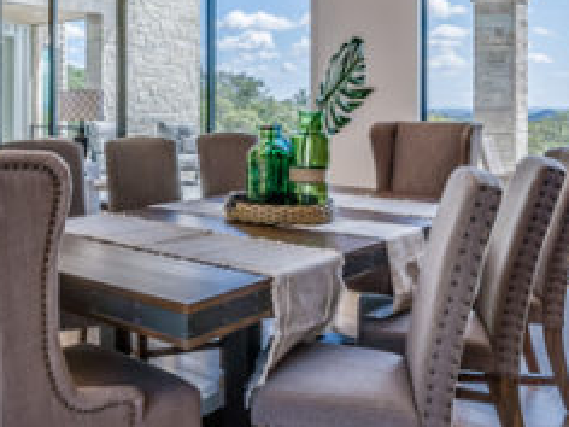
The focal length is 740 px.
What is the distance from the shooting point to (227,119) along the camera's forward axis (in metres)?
6.38

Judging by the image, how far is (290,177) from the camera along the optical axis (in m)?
2.78

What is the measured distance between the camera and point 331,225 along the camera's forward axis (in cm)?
271

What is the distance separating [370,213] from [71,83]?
527 centimetres

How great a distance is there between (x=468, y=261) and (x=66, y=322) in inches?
49.4

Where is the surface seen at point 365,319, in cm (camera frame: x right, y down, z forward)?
(26, 36, 279)

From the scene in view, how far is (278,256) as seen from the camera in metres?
2.11

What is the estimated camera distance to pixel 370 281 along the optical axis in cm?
294

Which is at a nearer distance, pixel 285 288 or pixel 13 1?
pixel 285 288

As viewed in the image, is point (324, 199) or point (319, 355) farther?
point (324, 199)

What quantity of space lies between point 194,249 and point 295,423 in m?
0.55

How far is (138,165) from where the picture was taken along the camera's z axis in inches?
139

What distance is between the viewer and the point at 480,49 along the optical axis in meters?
5.24

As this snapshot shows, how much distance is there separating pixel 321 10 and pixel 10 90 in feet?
13.6

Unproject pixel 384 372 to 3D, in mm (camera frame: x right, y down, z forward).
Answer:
(235, 397, 2049)

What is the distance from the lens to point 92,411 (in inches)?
62.8

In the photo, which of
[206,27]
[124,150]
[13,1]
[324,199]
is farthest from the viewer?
[13,1]

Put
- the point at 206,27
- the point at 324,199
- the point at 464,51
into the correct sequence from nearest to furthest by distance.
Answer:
the point at 324,199 → the point at 464,51 → the point at 206,27

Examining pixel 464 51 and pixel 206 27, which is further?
pixel 206 27

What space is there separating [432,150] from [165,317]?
2643 mm

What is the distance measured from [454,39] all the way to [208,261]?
3802 millimetres

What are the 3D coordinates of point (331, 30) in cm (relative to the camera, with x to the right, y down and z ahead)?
(33, -139, 569)

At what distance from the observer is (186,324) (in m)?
1.62
